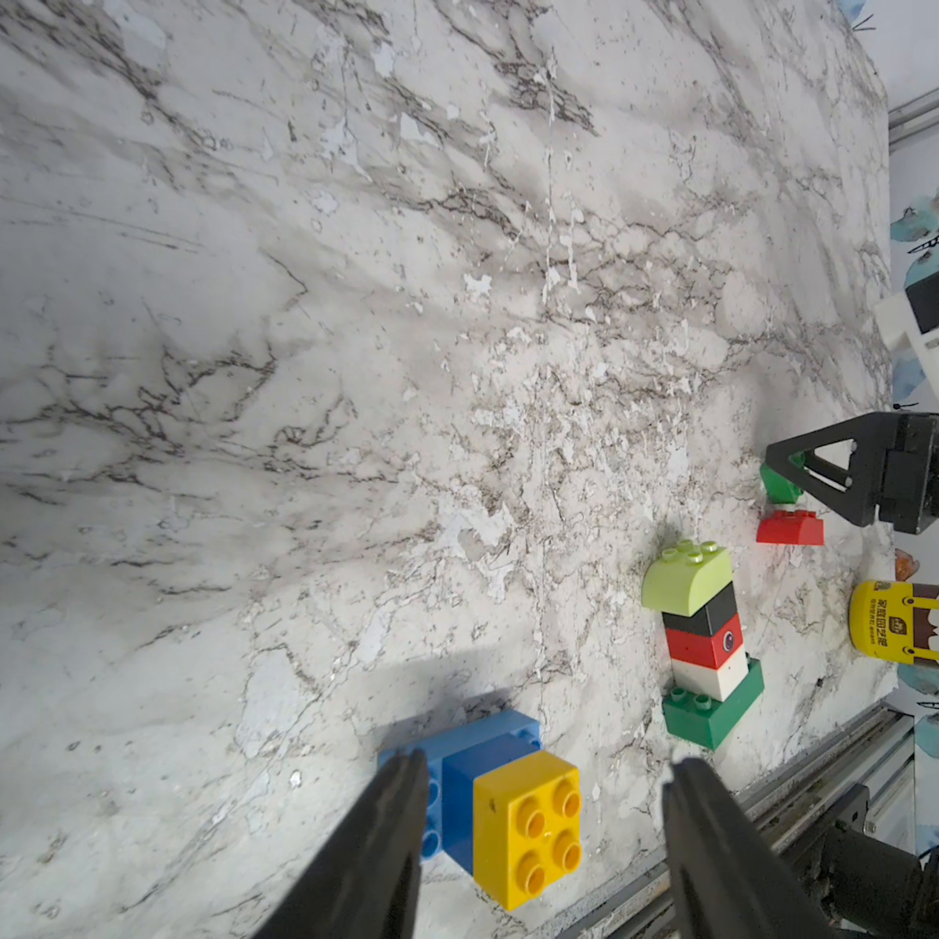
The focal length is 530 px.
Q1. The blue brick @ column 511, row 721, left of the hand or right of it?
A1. Left.

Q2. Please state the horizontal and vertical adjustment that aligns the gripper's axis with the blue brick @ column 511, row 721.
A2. Left 0.5in, down 3.8in.

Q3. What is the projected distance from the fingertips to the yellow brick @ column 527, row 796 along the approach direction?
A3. 1.7in.

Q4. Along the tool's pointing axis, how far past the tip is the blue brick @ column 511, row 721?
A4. 3.6in.

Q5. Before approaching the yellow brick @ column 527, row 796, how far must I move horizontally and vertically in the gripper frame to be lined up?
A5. Left 0.2in, down 2.7in.

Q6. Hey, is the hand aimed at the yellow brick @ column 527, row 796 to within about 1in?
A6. No.

